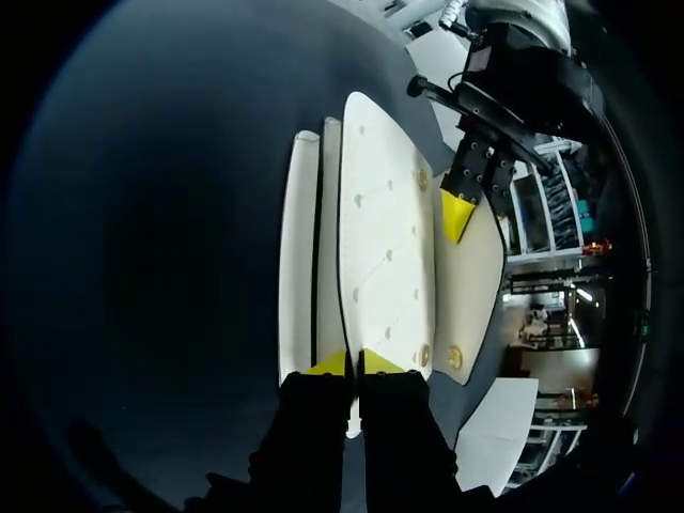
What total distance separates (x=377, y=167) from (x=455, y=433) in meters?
0.465

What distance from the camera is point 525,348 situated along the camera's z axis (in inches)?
111.99

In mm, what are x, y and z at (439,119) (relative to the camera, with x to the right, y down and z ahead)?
(174, -297, 366)

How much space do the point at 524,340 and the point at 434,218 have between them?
411.9 cm

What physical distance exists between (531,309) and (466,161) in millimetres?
4068

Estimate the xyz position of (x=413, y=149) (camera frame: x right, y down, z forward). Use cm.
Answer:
(5.3, -10.4, 17.9)

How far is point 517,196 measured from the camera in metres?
2.111

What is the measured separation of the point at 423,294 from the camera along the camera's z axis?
0.174 metres

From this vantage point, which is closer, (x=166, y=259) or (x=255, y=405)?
(x=166, y=259)

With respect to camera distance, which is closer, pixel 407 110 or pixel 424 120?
pixel 407 110

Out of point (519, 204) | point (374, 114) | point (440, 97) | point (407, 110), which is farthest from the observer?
point (519, 204)

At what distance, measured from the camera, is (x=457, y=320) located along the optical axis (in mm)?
164

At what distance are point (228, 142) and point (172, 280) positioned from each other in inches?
3.67

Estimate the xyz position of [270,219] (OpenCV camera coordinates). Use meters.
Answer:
(-0.053, -0.030, 0.136)

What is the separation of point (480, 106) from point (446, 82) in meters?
0.385

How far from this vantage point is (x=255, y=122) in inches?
5.13

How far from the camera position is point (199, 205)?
105 mm

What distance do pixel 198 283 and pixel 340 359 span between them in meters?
0.085

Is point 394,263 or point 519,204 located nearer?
point 394,263

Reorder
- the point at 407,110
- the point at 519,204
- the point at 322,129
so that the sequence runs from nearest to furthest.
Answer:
the point at 322,129 < the point at 407,110 < the point at 519,204

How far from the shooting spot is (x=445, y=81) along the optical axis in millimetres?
337

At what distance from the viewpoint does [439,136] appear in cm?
36.3

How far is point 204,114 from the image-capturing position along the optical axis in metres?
0.103
